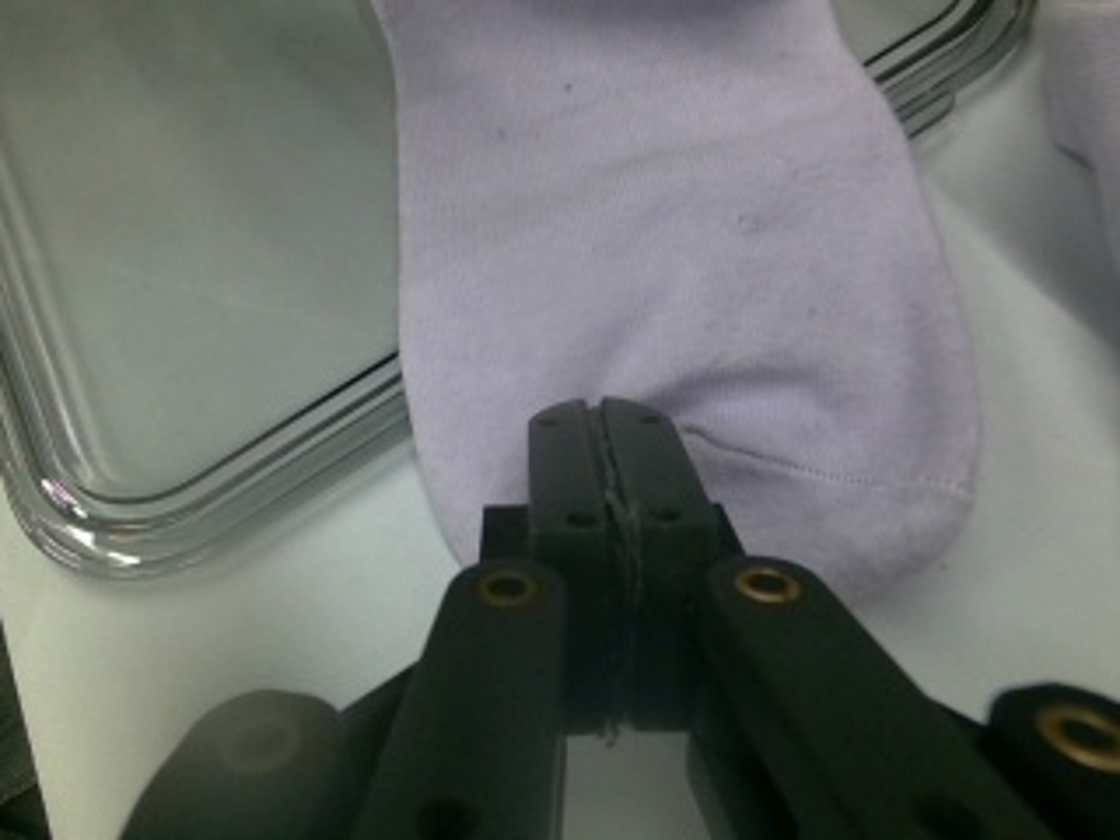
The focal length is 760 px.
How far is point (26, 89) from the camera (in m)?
0.174
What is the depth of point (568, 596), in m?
0.072
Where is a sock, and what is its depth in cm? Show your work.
Position in the image: (670, 253)
Opposite edges: (403, 315), (948, 273)
Size in pixels = sqrt((948 - 403)^2 + (315 - 273)^2) = 547 px
True size: about 7.3 cm
Distance from the camera = focal length * true size / size in pixels = 760 * 7.3 / 547 = 10.1 cm
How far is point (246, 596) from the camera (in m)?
0.117
